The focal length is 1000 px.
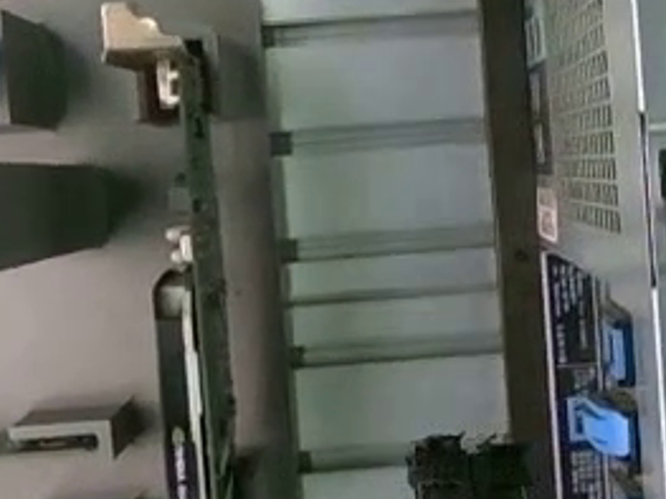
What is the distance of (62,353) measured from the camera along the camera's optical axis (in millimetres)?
378

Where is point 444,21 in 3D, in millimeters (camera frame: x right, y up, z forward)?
(41, 84, 361)

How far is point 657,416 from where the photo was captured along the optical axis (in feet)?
0.675

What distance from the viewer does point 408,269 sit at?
1.218 ft

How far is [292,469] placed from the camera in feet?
1.237

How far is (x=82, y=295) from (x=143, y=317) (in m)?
0.024

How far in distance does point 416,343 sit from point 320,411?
0.146 feet

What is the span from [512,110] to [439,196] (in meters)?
0.043

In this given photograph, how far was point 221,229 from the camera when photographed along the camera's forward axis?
346mm

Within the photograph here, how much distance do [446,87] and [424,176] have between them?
0.034 m

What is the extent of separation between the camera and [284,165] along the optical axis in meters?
0.372

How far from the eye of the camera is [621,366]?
223 millimetres

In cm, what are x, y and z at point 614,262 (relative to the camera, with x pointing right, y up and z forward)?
(6.7, -0.3, 23.4)

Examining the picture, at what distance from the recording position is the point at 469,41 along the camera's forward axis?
14.20 inches

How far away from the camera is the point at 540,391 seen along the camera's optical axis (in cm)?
35.6

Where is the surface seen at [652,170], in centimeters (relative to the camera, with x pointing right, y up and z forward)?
(6.5, 1.6, 19.8)

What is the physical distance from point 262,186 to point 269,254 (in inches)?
0.99

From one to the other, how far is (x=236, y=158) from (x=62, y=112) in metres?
0.066
